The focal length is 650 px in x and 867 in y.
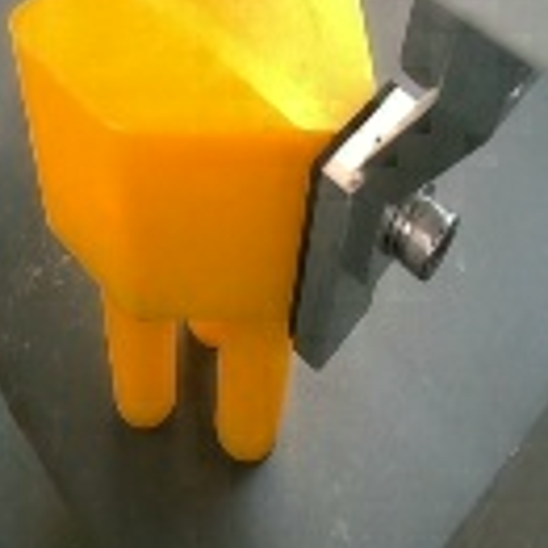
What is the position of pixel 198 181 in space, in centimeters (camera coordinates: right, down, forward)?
(-1.4, -1.2, 11.8)

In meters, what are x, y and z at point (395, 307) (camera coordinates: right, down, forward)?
(0.040, 0.009, 0.224)

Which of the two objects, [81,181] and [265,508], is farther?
[265,508]

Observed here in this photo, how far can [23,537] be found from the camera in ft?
0.48

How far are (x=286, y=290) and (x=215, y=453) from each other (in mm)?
68

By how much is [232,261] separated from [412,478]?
0.09m

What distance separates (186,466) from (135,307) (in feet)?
0.20

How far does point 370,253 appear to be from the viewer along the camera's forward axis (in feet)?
0.39

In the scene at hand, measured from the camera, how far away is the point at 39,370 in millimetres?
195

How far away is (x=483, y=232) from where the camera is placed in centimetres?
24.4

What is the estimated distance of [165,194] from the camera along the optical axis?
0.12 meters

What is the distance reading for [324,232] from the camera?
0.12 meters

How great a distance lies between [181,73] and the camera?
119 mm

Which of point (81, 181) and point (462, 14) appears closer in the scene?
point (462, 14)

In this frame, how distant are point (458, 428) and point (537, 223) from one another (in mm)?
76

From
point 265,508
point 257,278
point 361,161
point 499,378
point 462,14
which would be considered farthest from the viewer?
point 499,378

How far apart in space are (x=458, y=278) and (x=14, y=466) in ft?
0.50

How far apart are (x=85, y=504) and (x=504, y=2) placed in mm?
147

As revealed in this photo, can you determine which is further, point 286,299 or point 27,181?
point 27,181

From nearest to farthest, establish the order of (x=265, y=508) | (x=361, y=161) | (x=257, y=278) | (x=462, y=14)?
(x=462, y=14) < (x=361, y=161) < (x=257, y=278) < (x=265, y=508)

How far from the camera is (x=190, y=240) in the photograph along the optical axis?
0.13 meters

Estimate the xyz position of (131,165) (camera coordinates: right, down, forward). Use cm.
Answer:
(-2.5, -1.5, 11.6)

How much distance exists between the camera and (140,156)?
4.51 inches
